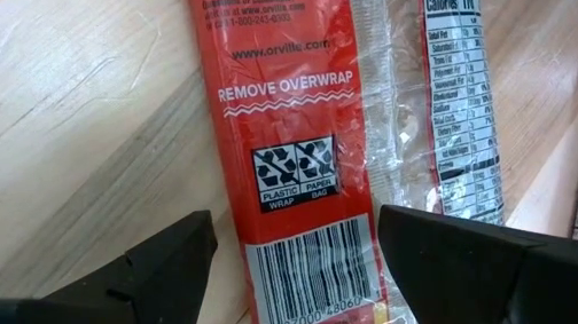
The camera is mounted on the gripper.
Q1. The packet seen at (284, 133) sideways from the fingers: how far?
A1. 0.3 cm to the left

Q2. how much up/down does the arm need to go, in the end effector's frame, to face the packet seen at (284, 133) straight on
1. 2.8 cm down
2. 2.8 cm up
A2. 2

